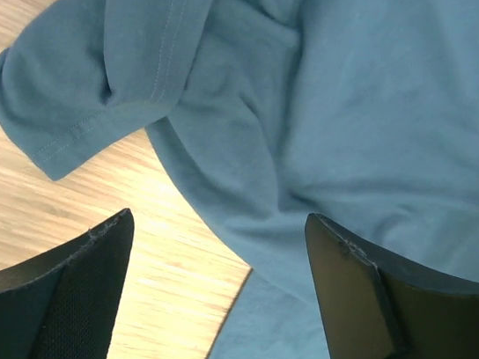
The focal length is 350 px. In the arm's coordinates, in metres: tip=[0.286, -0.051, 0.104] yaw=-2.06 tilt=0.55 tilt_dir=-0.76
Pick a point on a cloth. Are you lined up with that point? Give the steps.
Cloth: pixel (339, 91)
Where the gripper would land: (201, 156)
Offset right in the image ≈ 0.093 m
Offset up in the image ≈ 0.043 m
Image right, in the arm's axes = (cos(yaw), sin(yaw)) = (cos(-2.06), sin(-2.06)) = (-0.470, -0.883)
Image up, in the arm's axes = (-sin(yaw), cos(yaw)) = (0.883, -0.470)
Move = offset right × image right + offset up × image up = 0.093 × (-0.470, -0.883) + 0.043 × (0.883, -0.470) = (-0.006, -0.102) m
New position = tip + move = (0.286, -0.051) + (-0.006, -0.102) = (0.280, -0.153) m
Length of the move = √((-0.006)² + (-0.102)²) = 0.102 m
Lined up (within 0.02 m)? 0.102 ≥ 0.02, so no
